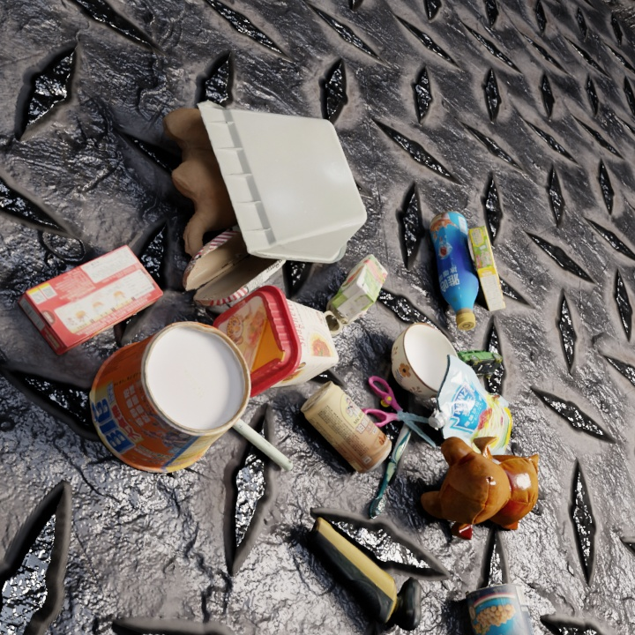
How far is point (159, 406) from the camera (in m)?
0.797
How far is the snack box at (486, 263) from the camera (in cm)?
138.7
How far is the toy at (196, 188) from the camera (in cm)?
108.8
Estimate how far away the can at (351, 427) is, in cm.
103.3
